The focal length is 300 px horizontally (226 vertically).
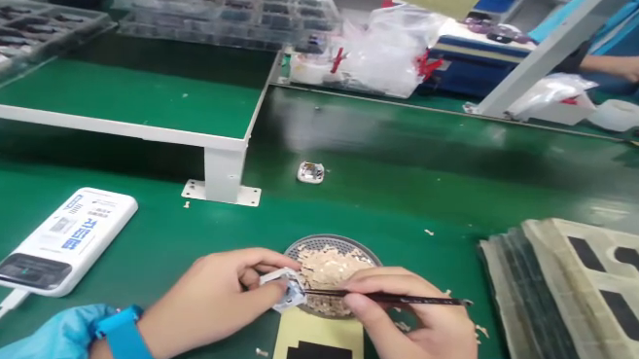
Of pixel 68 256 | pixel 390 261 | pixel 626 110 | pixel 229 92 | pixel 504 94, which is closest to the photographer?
pixel 68 256

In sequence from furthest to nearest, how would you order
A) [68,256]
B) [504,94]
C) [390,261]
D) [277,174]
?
[504,94], [277,174], [390,261], [68,256]

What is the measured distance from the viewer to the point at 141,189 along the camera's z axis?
373mm

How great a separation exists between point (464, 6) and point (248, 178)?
0.477 m

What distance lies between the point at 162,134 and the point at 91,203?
0.473 feet

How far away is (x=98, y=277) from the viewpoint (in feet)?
0.874

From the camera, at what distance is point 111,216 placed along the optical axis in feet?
0.959

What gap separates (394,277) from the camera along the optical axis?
234mm

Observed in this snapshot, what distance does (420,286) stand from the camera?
22.5 cm

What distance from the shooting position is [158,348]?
17.5 cm

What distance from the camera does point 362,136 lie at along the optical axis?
0.761 meters

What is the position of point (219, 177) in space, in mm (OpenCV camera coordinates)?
(-113, -3, 326)

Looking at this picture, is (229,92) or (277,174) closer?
(229,92)

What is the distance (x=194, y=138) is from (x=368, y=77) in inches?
21.46

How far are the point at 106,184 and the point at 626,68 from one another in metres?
1.334

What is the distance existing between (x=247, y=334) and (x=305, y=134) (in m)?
0.553

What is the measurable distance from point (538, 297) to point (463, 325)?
15.8 centimetres

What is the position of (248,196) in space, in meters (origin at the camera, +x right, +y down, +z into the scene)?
(-0.096, 0.030, 0.394)

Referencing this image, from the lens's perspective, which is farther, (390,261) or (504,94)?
(504,94)

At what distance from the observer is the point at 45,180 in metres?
0.356

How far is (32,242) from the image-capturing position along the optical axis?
250 mm

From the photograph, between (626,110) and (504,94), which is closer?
(504,94)

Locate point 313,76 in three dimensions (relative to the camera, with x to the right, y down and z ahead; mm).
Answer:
(-17, -290, 667)
